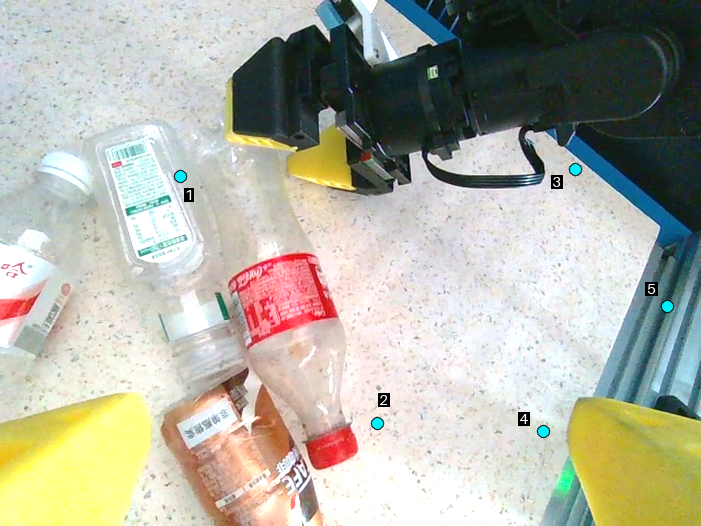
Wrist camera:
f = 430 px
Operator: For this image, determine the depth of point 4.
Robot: 13 inches from the camera.
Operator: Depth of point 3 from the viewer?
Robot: About 18 inches from the camera.
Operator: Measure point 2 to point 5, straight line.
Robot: It comes to 13 inches.
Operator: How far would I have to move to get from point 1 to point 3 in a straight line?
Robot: That's roughly 16 inches.
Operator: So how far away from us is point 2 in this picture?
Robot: About 12 inches from the camera.
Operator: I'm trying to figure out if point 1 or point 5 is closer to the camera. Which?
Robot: The nearer one is point 1.
